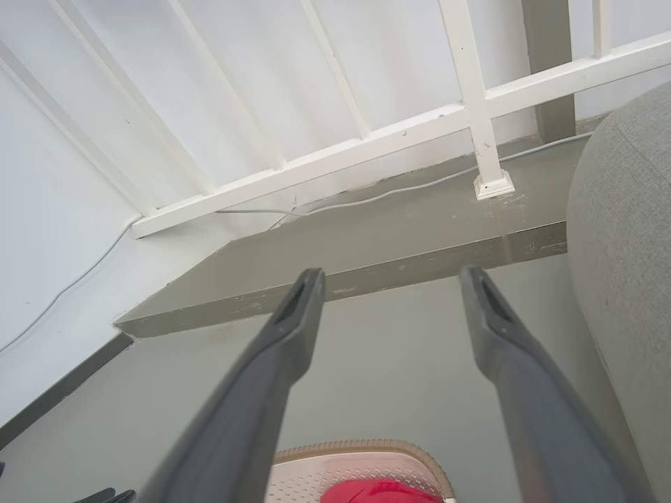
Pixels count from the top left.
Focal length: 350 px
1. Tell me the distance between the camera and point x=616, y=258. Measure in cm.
23.1 centimeters
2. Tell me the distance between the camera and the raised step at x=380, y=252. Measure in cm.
67.2 centimeters
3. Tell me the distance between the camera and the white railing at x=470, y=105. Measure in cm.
55.2 centimeters
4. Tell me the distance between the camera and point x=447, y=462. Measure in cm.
41.3 centimeters
